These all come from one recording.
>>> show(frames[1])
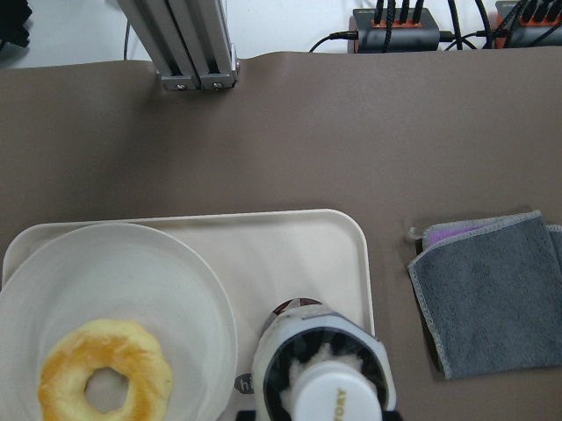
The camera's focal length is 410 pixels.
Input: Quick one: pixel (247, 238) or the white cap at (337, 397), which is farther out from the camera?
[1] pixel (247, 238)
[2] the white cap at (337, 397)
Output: [1]
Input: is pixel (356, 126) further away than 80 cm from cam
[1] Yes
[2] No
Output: [2]
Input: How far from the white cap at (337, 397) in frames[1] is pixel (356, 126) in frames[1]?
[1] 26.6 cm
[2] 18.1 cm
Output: [1]
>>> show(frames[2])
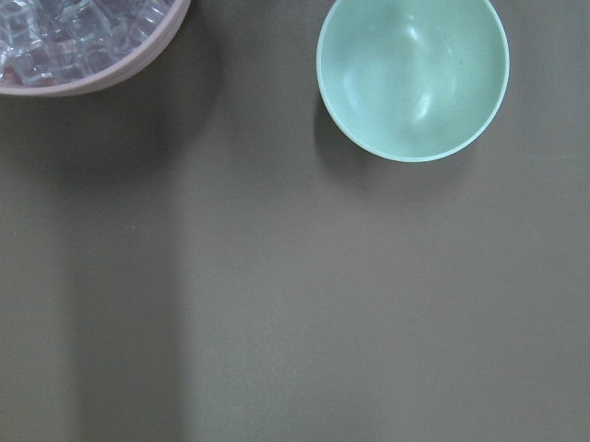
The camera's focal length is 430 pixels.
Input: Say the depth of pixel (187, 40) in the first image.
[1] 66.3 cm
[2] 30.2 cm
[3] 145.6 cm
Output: [2]
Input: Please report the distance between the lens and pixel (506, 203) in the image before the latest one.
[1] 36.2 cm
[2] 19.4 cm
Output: [1]
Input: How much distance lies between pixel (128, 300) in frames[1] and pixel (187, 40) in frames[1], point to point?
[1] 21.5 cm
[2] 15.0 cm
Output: [1]
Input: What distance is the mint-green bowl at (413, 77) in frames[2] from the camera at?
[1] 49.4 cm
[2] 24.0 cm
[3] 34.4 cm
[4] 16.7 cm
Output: [3]
